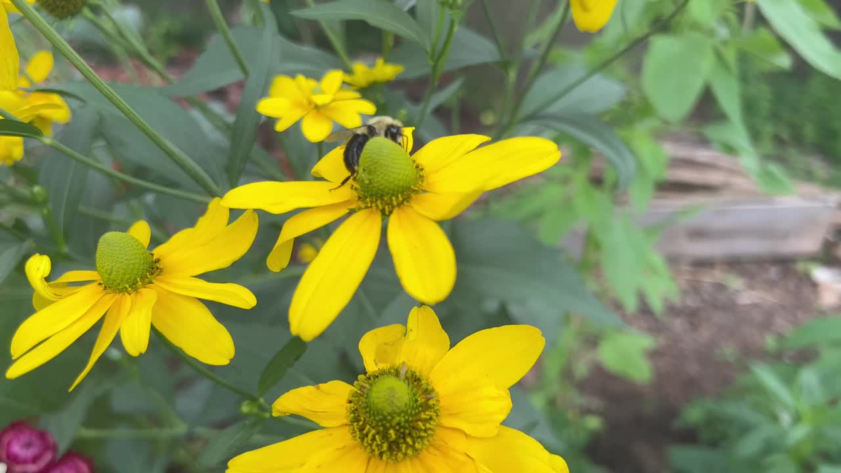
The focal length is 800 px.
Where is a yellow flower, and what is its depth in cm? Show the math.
Position in the image: (414, 408)
Edges: (228, 464), (536, 360)
Size in pixels = √((536 - 228)² + (464 - 360)²) = 325 px
Physical size ≈ 7.7 cm
Distance = focal length · physical size / size in pixels = 800 · 7.7 / 325 = 19.0 cm
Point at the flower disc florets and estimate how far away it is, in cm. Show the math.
Position in the image: (393, 413)
Edges: (389, 368), (398, 461)
Size in pixels = √((398 - 389)² + (461 - 368)²) = 93 px
Physical size ≈ 2.2 cm
Distance = focal length · physical size / size in pixels = 800 · 2.2 / 93 = 18.9 cm
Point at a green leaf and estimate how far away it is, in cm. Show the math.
Position in the image: (68, 168)
Edges: (58, 230), (85, 106)
Size in pixels = √((85 - 58)² + (230 - 106)²) = 127 px
Physical size ≈ 3.9 cm
Distance = focal length · physical size / size in pixels = 800 · 3.9 / 127 = 24.6 cm
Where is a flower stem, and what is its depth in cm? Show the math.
Position in the image: (121, 175)
Edges: (39, 138), (207, 202)
Size in pixels = √((207 - 39)² + (202 - 138)²) = 180 px
Physical size ≈ 4.7 cm
Distance = focal length · physical size / size in pixels = 800 · 4.7 / 180 = 20.9 cm
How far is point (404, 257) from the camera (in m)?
0.181
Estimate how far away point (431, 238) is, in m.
0.183
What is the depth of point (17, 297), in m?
0.275
